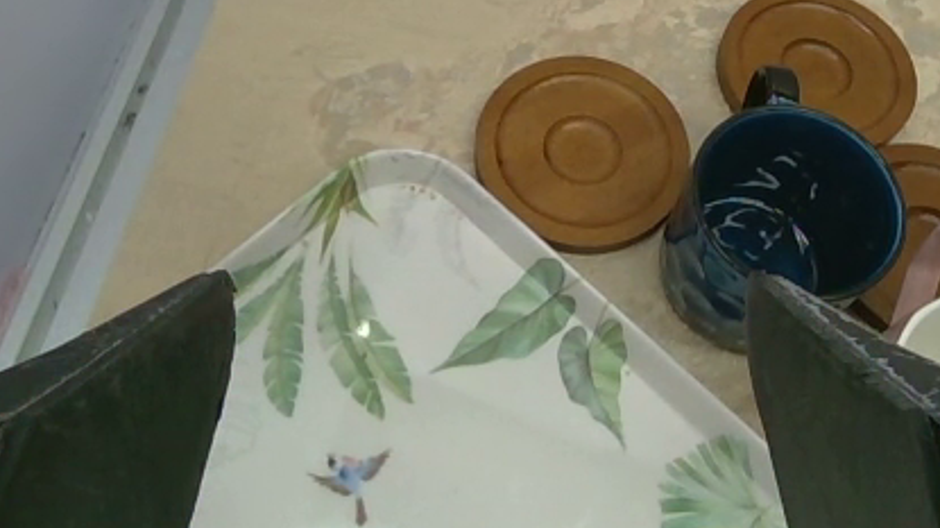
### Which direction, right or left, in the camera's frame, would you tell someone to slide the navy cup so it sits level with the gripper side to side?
left

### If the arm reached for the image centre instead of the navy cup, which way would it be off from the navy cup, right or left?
left

